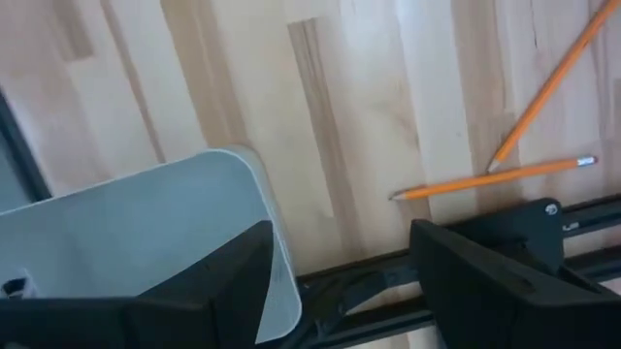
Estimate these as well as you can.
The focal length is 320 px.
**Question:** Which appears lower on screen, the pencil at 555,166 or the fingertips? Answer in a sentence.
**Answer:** The fingertips are lower in the picture.

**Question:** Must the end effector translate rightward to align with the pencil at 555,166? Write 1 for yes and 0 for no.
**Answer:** 1

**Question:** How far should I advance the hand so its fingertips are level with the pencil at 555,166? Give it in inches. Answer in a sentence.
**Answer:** Counting only the direction the gripper points, the pencil at 555,166 is ahead of the jaw tips by 7.0 inches.

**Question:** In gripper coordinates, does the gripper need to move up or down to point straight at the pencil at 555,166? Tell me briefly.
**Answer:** It's down.

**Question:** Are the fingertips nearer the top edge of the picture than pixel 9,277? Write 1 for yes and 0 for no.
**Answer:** 1.

